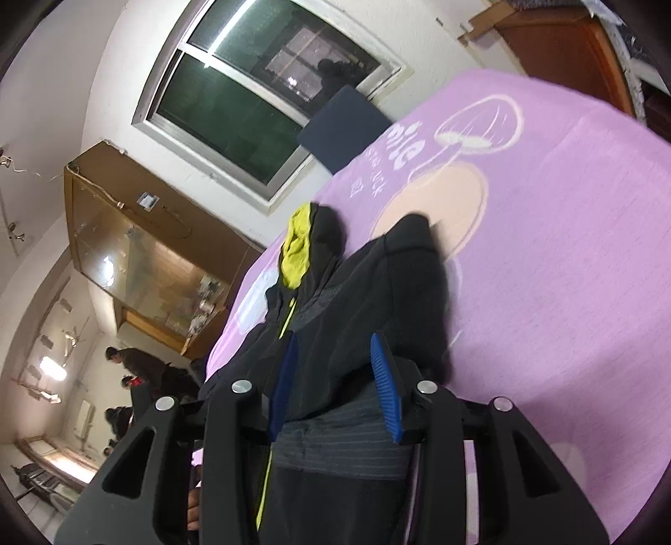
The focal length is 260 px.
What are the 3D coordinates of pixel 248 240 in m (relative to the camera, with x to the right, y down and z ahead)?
(-0.539, -0.223, 1.568)

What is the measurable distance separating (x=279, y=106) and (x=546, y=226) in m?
1.347

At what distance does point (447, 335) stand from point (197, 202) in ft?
5.377

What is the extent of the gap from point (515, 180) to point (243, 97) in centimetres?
141.3

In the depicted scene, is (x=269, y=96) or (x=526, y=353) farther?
(x=269, y=96)

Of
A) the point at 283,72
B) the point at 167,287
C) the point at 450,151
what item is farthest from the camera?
the point at 167,287

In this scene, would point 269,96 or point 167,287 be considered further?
point 167,287

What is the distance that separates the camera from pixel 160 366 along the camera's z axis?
2362 millimetres

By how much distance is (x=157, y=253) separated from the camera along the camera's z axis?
1350mm

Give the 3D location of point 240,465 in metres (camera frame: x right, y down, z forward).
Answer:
(-0.022, 0.045, 0.046)

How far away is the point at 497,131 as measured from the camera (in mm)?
209

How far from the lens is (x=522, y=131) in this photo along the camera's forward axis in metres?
0.177

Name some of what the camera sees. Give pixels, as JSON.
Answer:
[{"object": "purple blanket", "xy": [566, 273]}, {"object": "hoodie", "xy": [336, 302]}]

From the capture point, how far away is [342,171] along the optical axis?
54.4 centimetres

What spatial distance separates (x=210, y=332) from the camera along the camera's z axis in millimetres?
1456

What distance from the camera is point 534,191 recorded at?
14.6 centimetres

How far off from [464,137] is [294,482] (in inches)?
16.01

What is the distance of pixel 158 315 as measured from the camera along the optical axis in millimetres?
1844
